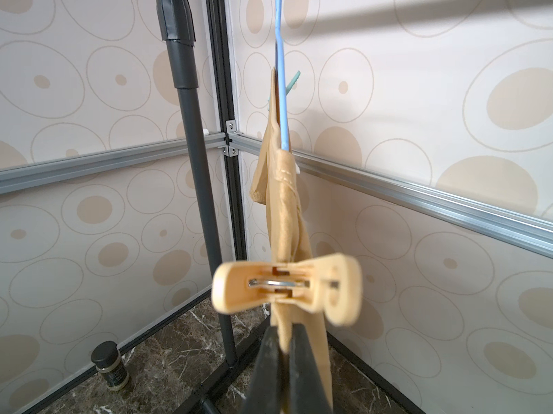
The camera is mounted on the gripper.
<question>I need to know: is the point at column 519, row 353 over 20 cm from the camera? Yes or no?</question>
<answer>yes</answer>
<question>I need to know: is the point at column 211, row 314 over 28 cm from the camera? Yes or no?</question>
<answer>yes</answer>
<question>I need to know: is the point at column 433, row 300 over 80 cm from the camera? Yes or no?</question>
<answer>no</answer>
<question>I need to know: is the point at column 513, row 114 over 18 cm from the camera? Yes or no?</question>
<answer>yes</answer>
